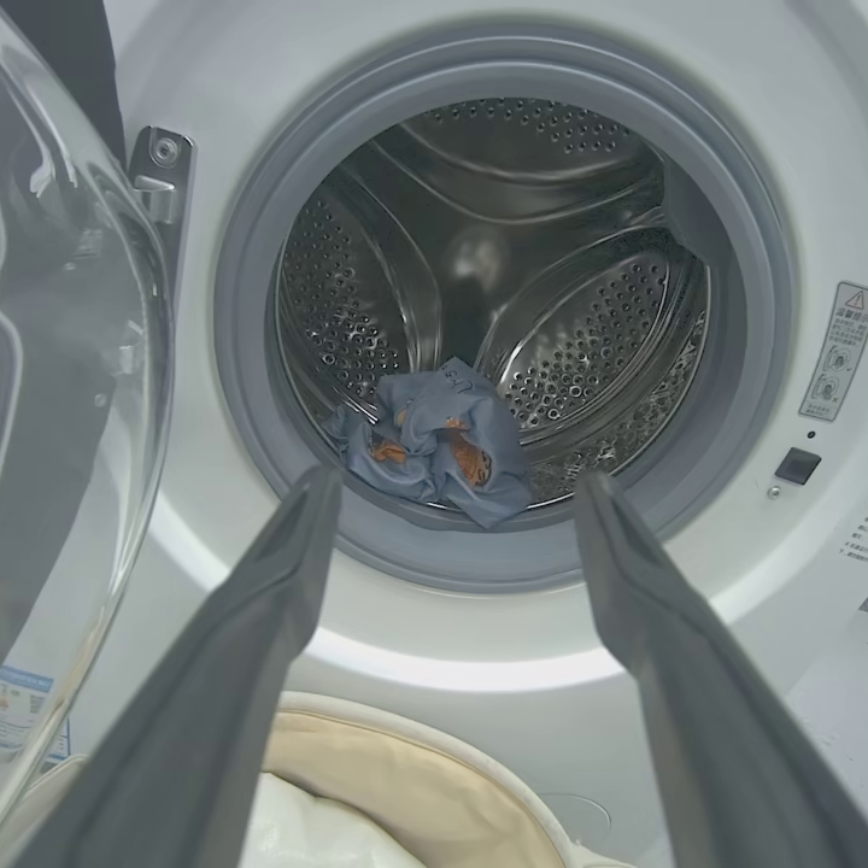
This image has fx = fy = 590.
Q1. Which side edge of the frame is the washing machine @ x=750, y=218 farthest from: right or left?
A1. Left

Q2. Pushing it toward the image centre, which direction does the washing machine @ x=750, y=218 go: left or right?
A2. Left

